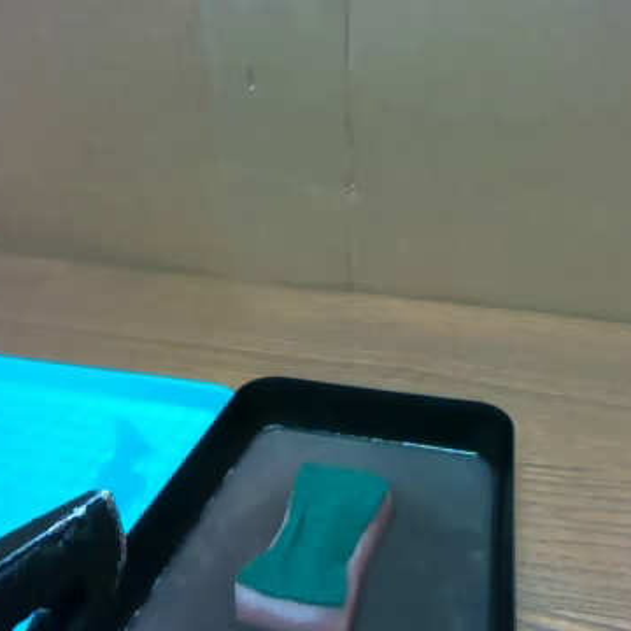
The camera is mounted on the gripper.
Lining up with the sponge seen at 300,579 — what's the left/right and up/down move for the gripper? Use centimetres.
4.3 cm to the left, 15.1 cm down.

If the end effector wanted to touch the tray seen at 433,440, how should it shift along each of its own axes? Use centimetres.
2.8 cm to the right, 17.3 cm down, 25.1 cm forward.

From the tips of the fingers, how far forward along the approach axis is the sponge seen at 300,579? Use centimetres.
11.6 cm.

